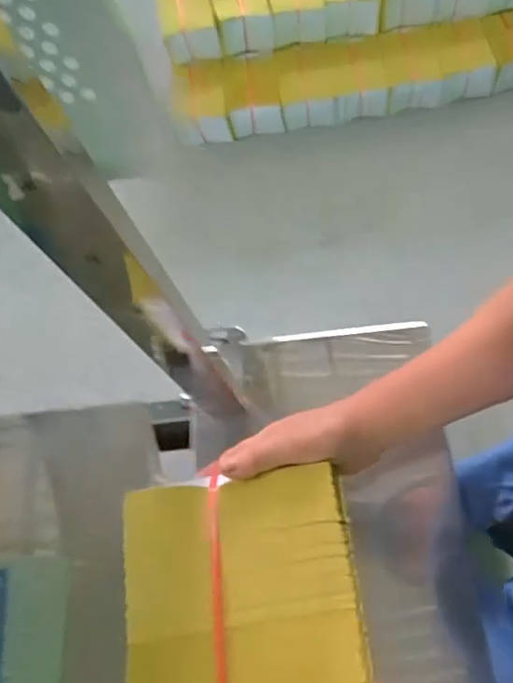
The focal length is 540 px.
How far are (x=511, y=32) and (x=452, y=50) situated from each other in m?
0.19

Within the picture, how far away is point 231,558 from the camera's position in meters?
0.40

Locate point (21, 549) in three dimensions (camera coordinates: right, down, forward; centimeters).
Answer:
(-31.6, 28.2, 80.2)

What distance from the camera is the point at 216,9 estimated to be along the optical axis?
4.707 ft

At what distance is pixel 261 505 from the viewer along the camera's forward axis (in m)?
0.41

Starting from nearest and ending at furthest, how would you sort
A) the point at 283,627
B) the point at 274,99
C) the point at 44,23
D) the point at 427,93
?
the point at 283,627 < the point at 44,23 < the point at 427,93 < the point at 274,99

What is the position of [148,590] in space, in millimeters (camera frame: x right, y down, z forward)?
(-75, 178, 413)

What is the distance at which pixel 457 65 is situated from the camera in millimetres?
1466

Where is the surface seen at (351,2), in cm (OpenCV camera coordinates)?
(27.0, -96.5, 145.6)

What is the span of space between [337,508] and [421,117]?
4.787 ft

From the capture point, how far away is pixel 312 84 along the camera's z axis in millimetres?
1627

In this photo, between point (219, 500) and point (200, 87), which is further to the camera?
point (200, 87)

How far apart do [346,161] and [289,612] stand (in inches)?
56.36

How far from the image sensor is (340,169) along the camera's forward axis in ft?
5.18

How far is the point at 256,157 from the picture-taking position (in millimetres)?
1471

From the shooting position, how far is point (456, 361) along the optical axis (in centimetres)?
39.5

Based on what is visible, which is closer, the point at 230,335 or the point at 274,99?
the point at 230,335

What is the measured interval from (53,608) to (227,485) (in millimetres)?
515

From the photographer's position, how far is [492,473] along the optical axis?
0.67m

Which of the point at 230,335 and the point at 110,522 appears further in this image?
the point at 110,522

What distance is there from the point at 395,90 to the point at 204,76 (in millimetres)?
565

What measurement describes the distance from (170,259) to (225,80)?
0.64 metres

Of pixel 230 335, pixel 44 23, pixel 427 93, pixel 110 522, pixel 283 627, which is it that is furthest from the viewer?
pixel 427 93
